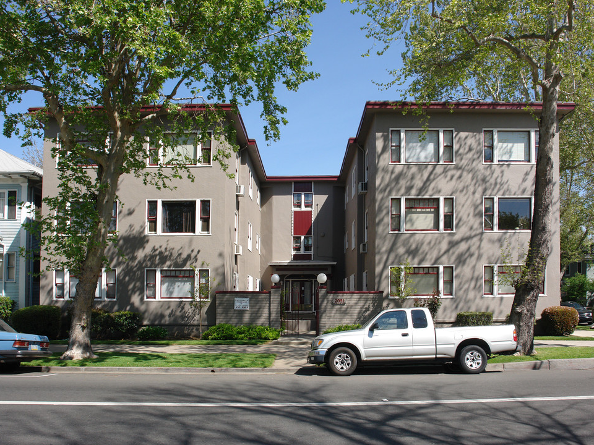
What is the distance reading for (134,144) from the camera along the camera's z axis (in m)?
18.4

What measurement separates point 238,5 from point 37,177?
17830mm

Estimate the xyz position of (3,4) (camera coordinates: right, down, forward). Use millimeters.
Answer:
(-7965, -5934, 13536)

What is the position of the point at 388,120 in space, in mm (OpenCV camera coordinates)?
(4199, -4652, 22794)

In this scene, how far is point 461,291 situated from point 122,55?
16631 millimetres

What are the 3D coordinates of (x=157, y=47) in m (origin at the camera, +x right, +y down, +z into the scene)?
(-3.67, -4.60, 13.12)

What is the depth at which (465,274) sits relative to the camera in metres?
22.2

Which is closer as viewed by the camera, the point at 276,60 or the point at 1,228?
the point at 276,60

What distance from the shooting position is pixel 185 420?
740cm

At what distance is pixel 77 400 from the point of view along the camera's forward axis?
892cm

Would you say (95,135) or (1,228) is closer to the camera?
(95,135)

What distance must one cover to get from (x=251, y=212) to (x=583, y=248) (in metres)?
26.9

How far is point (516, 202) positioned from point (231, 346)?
46.7ft

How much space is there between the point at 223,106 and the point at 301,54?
7.68 m

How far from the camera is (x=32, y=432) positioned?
22.0 feet

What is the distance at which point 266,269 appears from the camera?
35658mm

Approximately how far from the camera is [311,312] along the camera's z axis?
102 feet

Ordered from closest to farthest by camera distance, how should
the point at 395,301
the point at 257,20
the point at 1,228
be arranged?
the point at 257,20 < the point at 395,301 < the point at 1,228

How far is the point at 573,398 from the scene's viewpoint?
8653mm

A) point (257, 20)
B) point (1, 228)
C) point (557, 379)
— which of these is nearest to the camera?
point (557, 379)

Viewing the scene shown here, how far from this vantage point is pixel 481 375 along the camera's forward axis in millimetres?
12021

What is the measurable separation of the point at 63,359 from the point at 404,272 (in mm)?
13439
